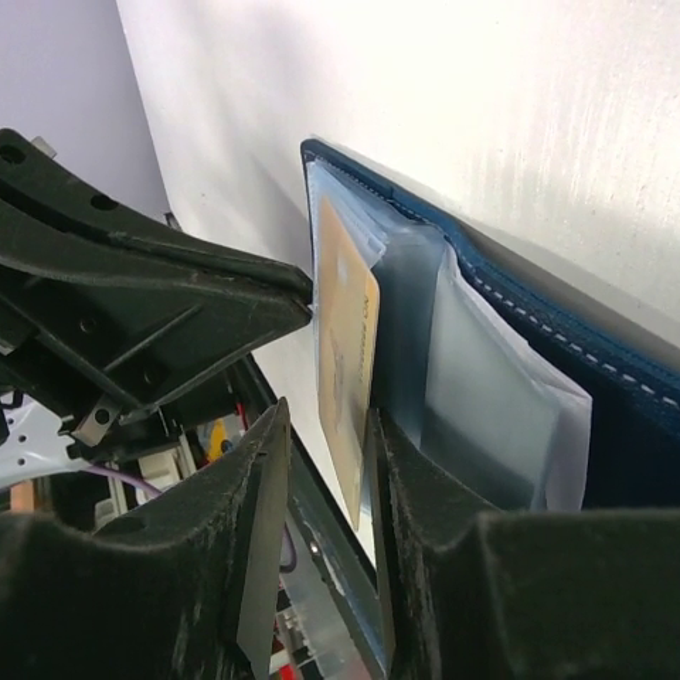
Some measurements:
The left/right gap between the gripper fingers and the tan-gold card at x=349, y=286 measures six millimetres to the right.
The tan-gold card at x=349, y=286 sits one hundred thirty-eight millimetres from the camera.
